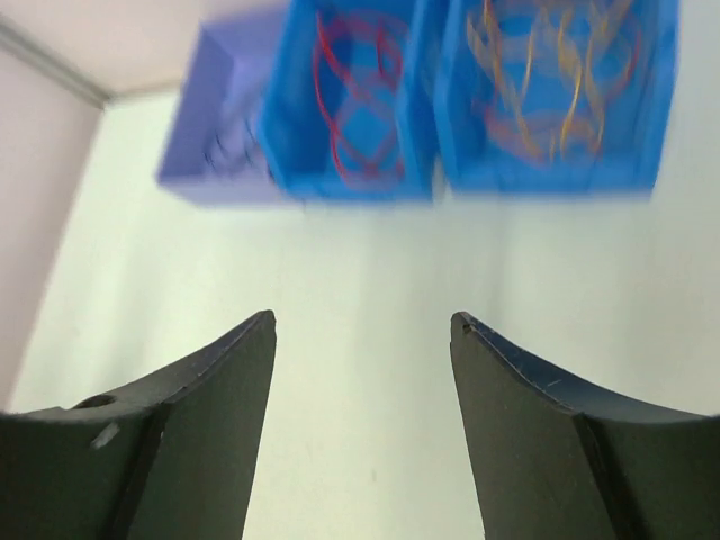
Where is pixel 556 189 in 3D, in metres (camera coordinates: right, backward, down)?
(0.163, -0.362, -0.064)

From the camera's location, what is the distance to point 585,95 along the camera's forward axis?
1.258 feet

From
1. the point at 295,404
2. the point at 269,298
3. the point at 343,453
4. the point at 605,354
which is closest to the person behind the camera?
the point at 605,354

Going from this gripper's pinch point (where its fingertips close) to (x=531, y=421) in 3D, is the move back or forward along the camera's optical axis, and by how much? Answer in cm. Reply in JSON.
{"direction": "back", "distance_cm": 7.3}

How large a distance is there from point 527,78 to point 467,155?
0.111m

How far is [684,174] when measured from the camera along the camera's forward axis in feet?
1.108

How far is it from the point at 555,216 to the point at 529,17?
205 mm

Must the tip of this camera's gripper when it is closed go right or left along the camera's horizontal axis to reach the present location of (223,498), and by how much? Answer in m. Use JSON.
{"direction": "left", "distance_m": 0.029}

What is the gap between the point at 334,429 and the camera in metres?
0.398

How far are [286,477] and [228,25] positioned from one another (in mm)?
531

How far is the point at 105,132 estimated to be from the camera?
27.67 inches

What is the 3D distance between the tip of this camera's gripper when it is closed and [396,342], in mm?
255

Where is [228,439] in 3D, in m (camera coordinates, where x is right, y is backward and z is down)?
(-0.029, -0.098, 0.039)

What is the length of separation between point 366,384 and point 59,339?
47.1cm

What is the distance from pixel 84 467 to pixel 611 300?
0.362 metres

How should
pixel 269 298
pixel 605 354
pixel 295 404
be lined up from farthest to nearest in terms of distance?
1. pixel 269 298
2. pixel 295 404
3. pixel 605 354

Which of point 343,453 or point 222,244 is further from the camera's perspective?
point 222,244

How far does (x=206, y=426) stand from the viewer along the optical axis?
85 mm

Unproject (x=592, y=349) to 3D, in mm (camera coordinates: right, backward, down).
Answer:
(177, -329, 63)

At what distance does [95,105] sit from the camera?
747mm

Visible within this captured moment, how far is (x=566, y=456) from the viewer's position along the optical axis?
0.063 metres

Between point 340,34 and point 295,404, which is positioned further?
point 340,34

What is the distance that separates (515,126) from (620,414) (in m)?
0.379

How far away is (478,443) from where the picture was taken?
0.113m

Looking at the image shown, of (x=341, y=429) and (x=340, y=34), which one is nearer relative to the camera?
(x=341, y=429)

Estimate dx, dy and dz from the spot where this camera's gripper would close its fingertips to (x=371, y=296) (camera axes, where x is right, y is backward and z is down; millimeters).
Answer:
(13, -271, 12)

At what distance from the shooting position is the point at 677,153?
1.130 ft
